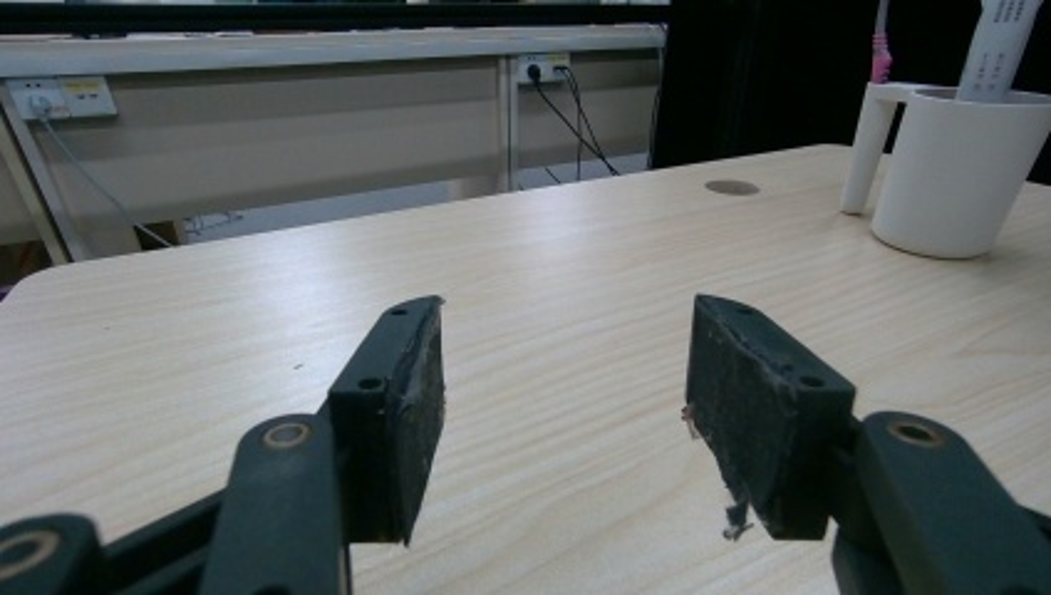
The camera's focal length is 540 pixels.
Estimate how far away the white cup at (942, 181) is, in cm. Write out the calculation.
True span: about 9.4 cm
Edge pixels: (931, 253), (956, 102)
Span in the image = sqrt((956 - 931)^2 + (253 - 102)^2) = 153 px
Depth = focal length * true span / span in the image = 540 * 9.4 / 153 = 33.2 cm
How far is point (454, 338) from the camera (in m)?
0.275
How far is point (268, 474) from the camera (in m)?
0.061
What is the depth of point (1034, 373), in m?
0.243
